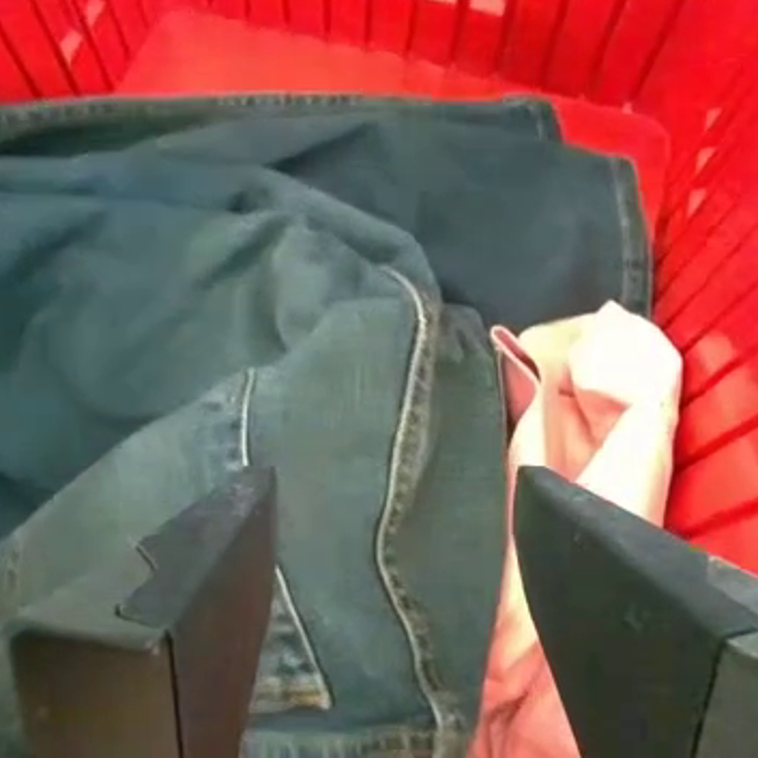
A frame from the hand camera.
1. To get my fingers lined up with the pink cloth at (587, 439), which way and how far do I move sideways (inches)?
4.0 in right
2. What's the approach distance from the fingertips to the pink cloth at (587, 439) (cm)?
18.6 cm
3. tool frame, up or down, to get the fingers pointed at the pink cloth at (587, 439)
down
